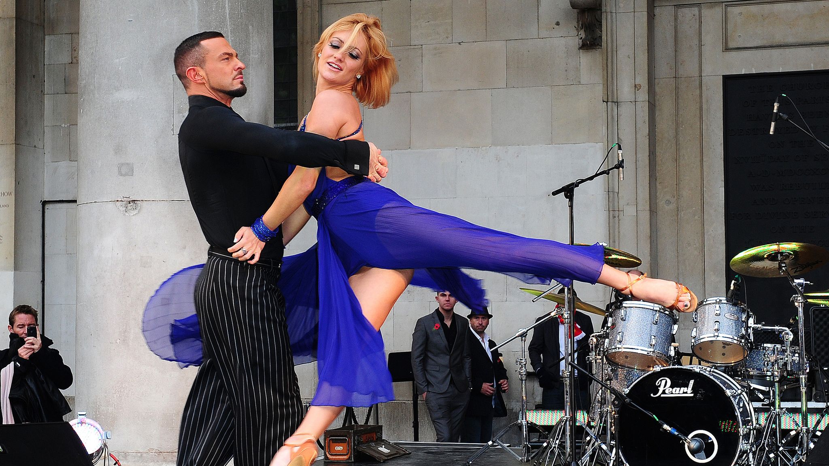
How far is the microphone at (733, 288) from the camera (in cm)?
715.6
